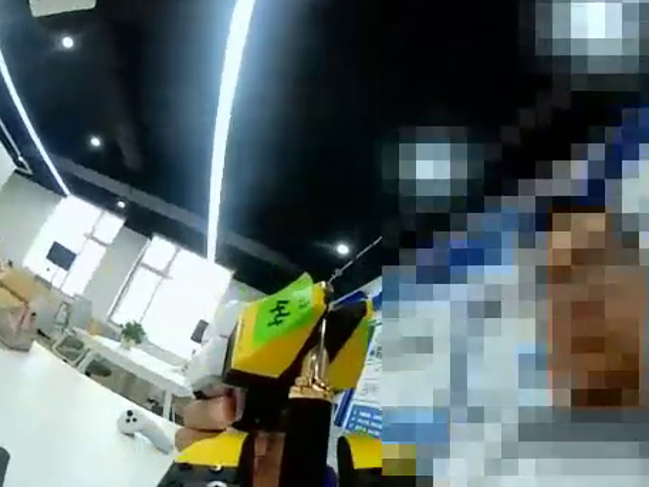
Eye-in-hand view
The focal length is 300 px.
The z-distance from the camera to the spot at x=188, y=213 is 4.08 m.
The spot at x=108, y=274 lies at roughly 4.08 m from the camera.
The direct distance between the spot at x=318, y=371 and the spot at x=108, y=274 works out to 5.38 m.
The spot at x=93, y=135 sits 3.02 m from the camera.
